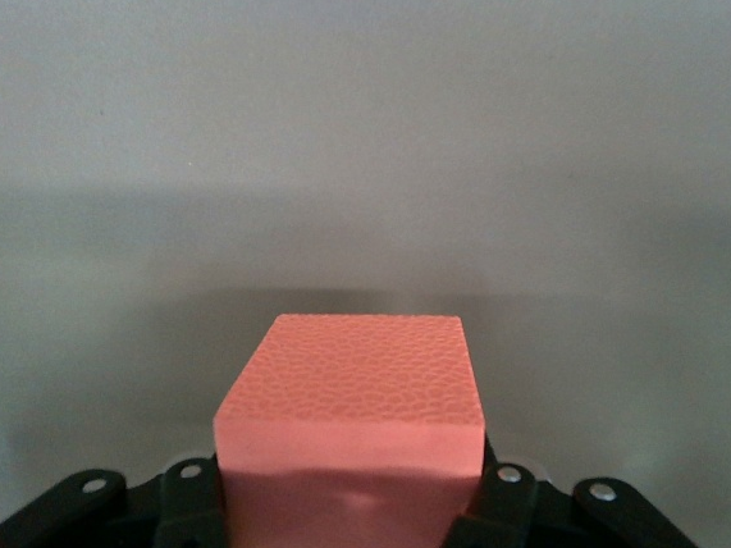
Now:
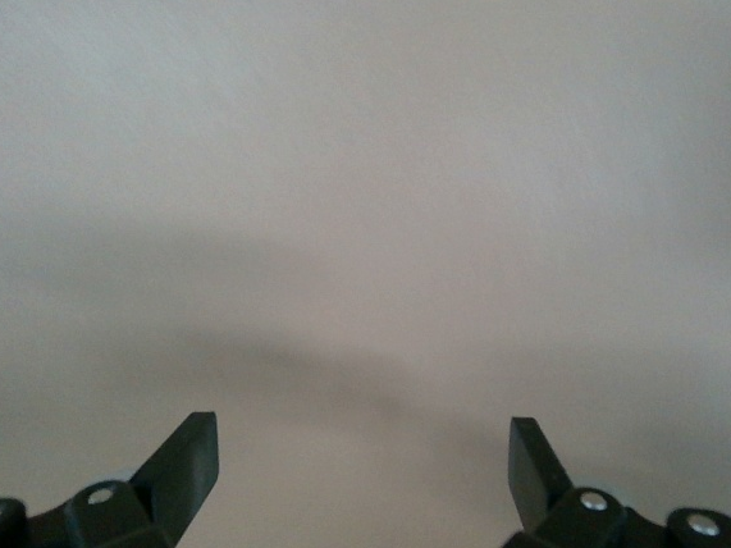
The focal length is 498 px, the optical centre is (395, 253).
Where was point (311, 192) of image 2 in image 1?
out of view
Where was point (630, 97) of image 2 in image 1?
out of view
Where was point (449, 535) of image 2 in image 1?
out of view
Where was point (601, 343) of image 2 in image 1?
out of view
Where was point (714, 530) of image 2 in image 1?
on the gripper
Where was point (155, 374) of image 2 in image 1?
out of view
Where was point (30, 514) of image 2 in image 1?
on the gripper
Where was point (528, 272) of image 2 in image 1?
out of view
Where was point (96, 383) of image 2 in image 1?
out of view
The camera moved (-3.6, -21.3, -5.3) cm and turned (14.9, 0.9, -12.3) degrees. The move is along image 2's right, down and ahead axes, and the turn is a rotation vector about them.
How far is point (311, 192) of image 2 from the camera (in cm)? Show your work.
Same point in image 1: out of view, so can't triangulate
Estimated depth ≈ 26.2 cm
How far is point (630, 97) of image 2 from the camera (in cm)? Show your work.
Same point in image 1: out of view, so can't triangulate
Estimated depth ≈ 25.2 cm
